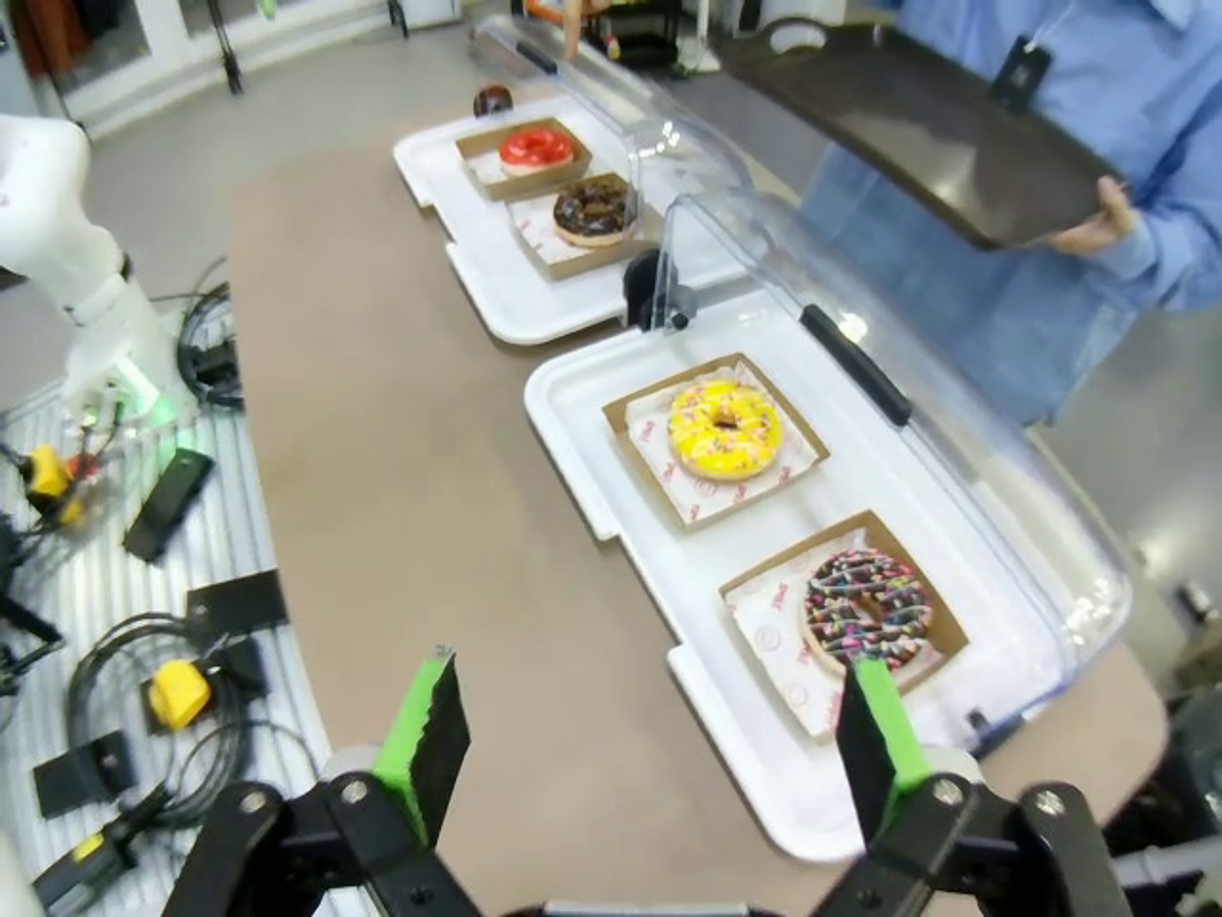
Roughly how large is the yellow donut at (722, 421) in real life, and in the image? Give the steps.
Physical size ≈ 9.1 cm
Opposite edges: (669, 429), (781, 429)
Size in pixels = 781 − 669 = 112 px
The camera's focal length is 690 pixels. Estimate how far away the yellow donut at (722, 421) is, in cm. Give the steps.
Depth = focal length × physical size ÷ size in pixels = 690 × 9.1 ÷ 112 = 56.1 cm
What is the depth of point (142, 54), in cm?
265.1
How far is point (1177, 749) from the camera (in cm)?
83.6
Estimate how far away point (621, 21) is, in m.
2.713
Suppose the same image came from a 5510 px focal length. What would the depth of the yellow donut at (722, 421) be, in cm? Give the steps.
Depth = focal length × physical size ÷ size in pixels = 5510 × 9.1 ÷ 112 = 447.7 cm
